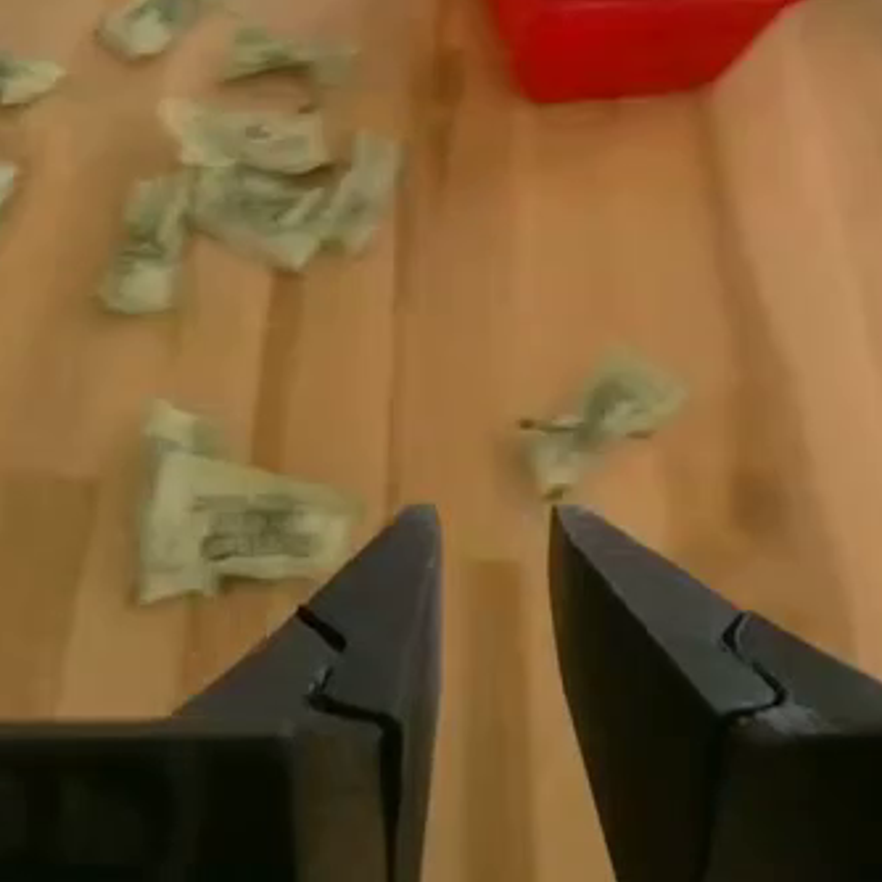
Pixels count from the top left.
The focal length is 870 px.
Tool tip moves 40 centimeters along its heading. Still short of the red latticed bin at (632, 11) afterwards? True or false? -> false
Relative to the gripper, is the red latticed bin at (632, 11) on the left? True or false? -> false
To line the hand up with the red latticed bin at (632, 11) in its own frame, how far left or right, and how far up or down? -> right by 6.0 centimeters, then up by 7.9 centimeters
